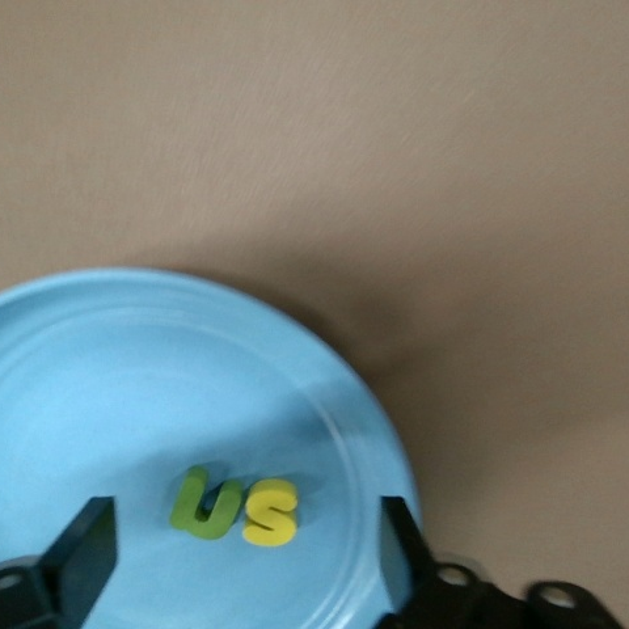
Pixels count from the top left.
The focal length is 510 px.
> The round blue plate at [15, 406] relative to the end effector axis, up/down, as seen from the wrist camera?
Up: 28 mm
> side-to-side offset of the round blue plate at [15, 406] from fingertips
Left: 89 mm
